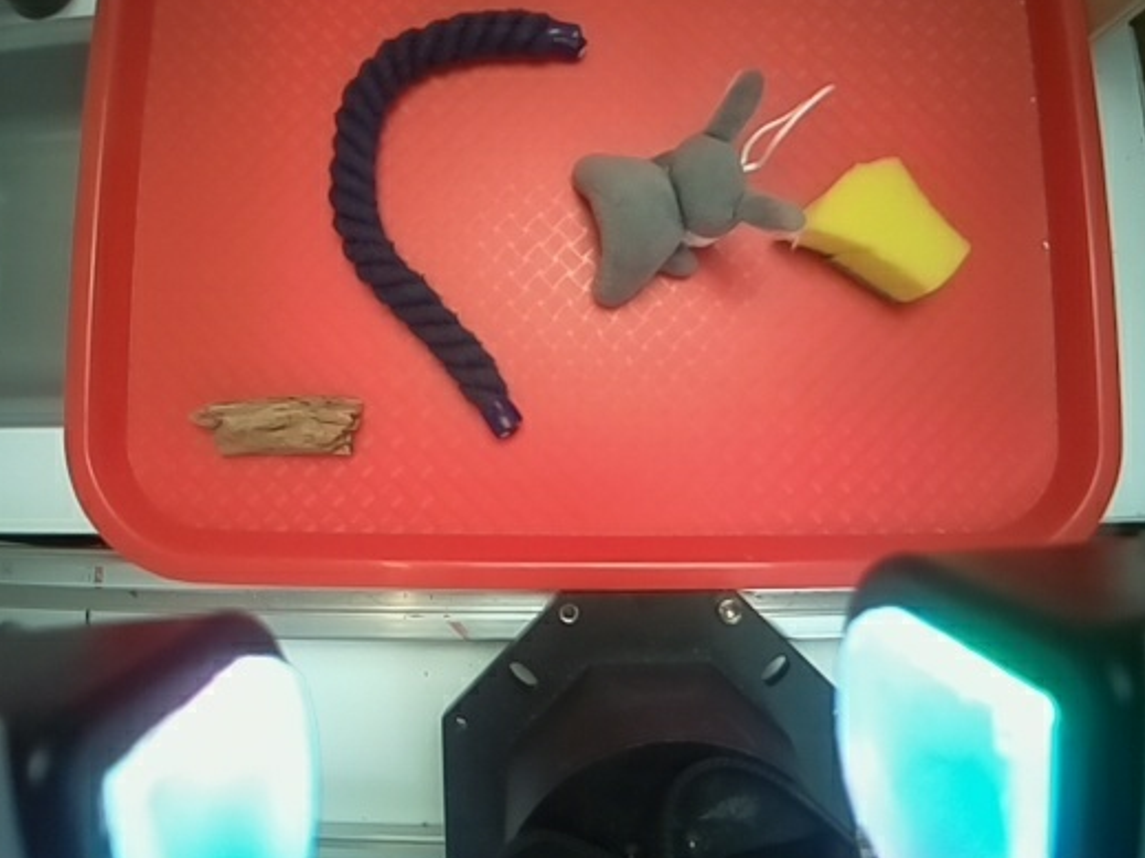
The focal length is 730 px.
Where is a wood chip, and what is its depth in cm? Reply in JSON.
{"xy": [279, 426], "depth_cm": 26.4}
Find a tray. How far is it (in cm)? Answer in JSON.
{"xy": [841, 417], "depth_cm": 28.1}
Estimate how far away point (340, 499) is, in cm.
27.8
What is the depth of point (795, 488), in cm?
28.0
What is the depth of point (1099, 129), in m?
0.280
